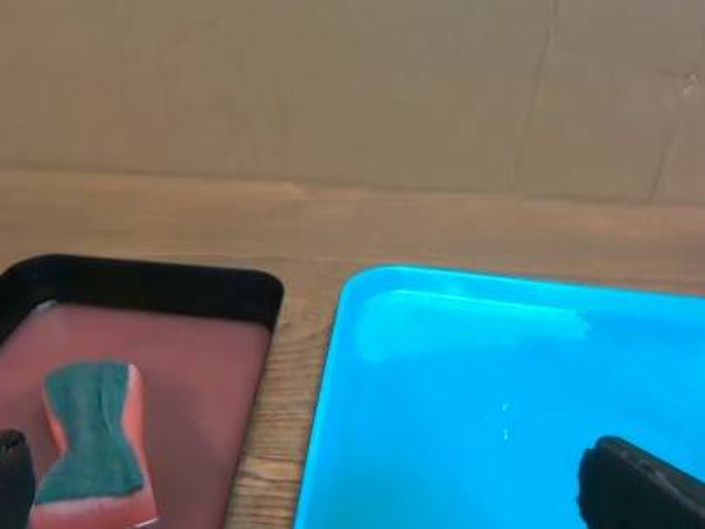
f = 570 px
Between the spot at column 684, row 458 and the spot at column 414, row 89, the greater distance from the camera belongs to the spot at column 414, row 89.
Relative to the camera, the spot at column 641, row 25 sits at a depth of 559 mm.
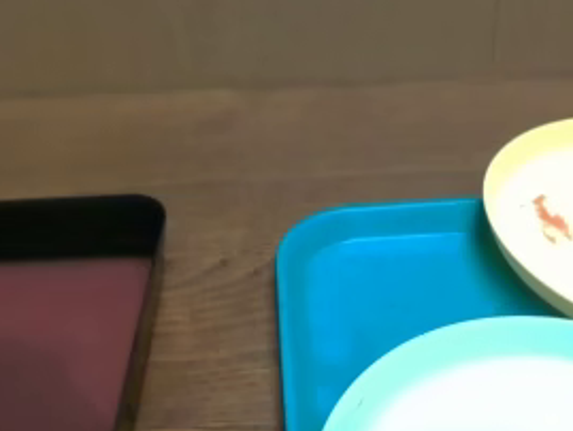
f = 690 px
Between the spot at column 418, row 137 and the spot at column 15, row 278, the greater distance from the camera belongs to the spot at column 418, row 137.
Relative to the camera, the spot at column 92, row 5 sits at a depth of 595 mm.
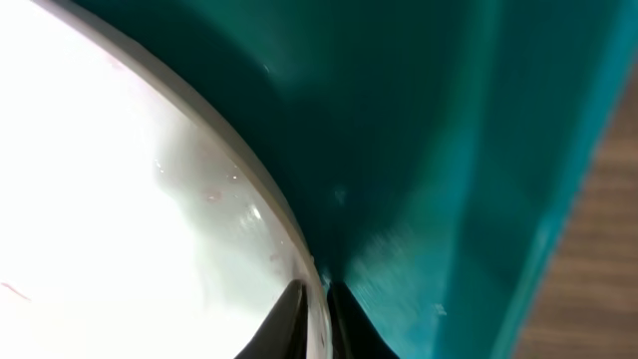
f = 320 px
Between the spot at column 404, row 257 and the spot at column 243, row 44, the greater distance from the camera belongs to the spot at column 404, row 257.
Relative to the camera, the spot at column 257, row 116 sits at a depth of 77 mm.
